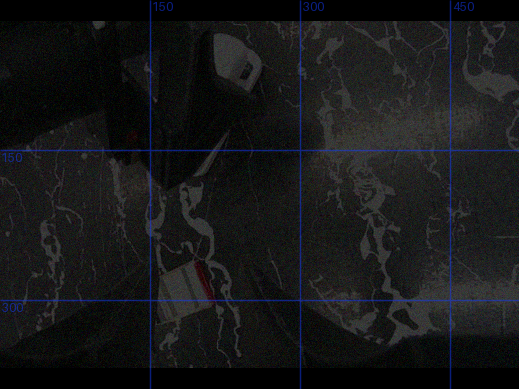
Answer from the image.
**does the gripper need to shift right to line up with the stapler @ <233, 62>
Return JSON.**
{"estimate": true}

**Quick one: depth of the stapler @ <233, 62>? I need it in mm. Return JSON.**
{"estimate_mm": 262}

